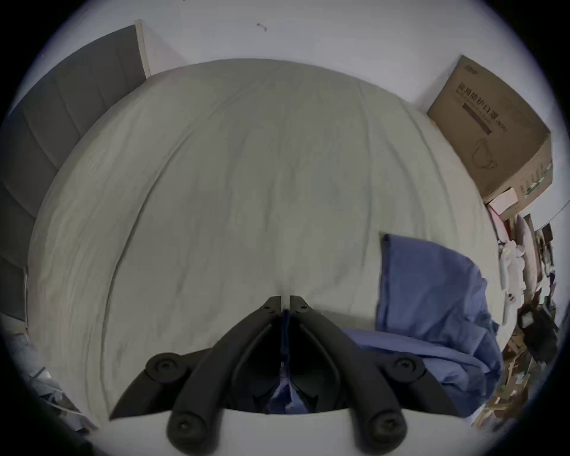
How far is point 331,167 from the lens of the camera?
20.7 cm

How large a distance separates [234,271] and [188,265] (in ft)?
0.151

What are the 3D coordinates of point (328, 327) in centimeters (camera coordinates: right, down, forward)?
(2.0, 4.7, 7.0)

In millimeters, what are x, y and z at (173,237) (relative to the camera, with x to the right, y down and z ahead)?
(-112, 9, 146)

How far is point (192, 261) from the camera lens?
0.140 m

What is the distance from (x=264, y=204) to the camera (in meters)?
0.173

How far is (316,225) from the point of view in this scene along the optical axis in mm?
171

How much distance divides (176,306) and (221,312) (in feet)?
0.145

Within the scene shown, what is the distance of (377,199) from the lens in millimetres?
198

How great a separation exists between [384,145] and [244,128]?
25.0 cm

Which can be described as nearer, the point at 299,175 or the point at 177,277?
the point at 177,277

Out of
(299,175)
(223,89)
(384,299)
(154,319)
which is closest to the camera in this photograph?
(154,319)

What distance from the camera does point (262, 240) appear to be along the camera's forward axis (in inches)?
6.19

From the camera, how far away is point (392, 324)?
13.7cm

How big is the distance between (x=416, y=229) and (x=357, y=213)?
0.103 m

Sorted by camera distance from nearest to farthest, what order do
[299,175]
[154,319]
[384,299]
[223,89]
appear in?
[154,319]
[384,299]
[299,175]
[223,89]

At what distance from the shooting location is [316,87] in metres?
0.340

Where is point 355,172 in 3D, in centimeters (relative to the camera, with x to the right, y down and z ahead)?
(9.7, -7.7, 21.1)

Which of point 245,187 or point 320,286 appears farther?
point 245,187

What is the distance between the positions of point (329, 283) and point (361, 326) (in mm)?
56

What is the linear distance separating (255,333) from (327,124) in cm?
30.8

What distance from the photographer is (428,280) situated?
6.28 inches

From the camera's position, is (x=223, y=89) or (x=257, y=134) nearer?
(x=257, y=134)
